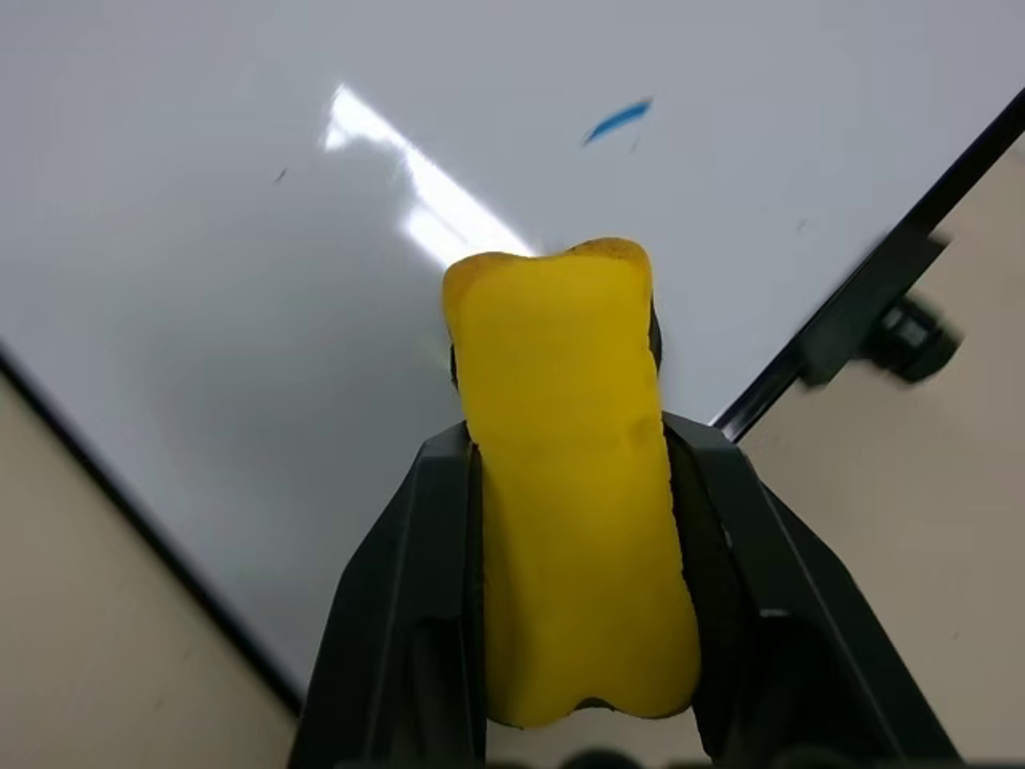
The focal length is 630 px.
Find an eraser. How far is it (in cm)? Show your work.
Position in the image: (577, 483)
Opposite edges: (547, 257), (597, 701)
Apparent size = √((597 - 547)² + (701 - 257)²) = 447 px
Actual size ≈ 5.8 cm
Depth = focal length · actual size / apparent size = 630 · 5.8 / 447 = 8.2 cm
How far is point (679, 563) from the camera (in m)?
0.07
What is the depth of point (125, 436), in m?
0.13
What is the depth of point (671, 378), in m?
0.12
